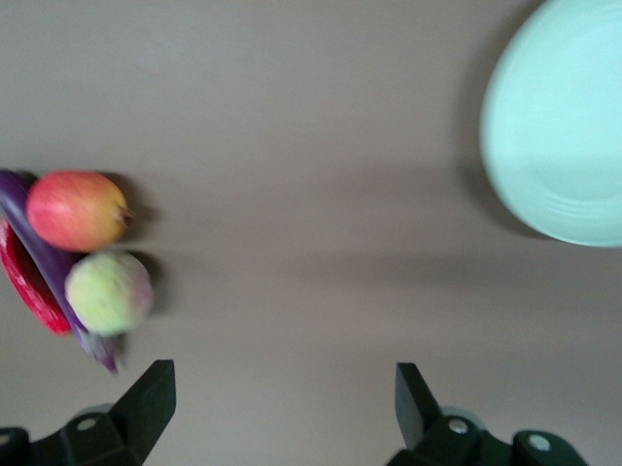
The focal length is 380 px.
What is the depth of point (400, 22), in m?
0.31
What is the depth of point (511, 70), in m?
0.30
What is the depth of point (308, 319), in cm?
41.5
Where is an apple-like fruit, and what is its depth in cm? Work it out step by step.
Position in the image: (76, 209)
Opposite edges: (78, 171), (78, 251)
Apparent size = 251 - 171 = 80 px
True size ~ 7.4 cm
Distance = focal length * true size / apparent size = 380 * 7.4 / 80 = 35.1 cm
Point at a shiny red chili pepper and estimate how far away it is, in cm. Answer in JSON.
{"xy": [24, 276], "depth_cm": 39.5}
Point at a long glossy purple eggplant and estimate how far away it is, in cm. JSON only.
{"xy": [54, 262], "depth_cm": 37.4}
